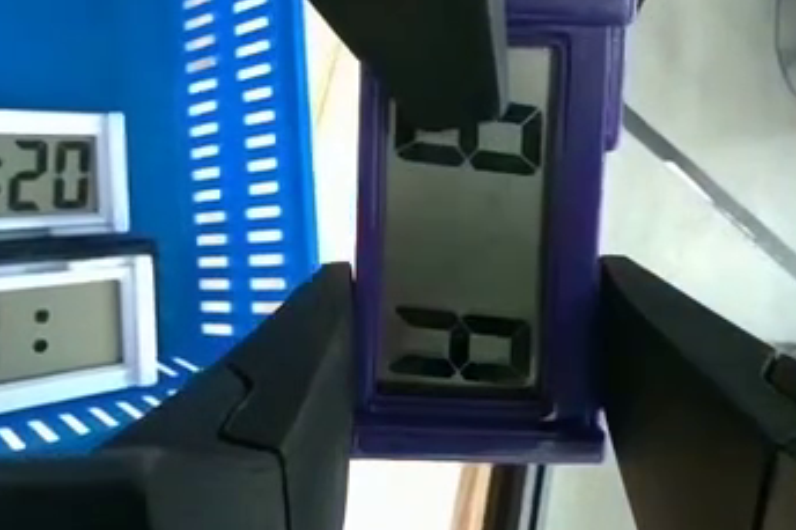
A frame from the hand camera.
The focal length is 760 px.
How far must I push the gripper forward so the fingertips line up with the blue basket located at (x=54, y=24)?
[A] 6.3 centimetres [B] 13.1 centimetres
B
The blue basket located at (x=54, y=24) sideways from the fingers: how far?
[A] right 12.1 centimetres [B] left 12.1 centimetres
B
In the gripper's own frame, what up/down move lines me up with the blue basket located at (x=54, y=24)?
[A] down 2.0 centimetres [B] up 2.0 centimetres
B
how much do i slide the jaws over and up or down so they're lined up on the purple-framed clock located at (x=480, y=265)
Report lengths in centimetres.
left 0.3 centimetres and up 1.1 centimetres
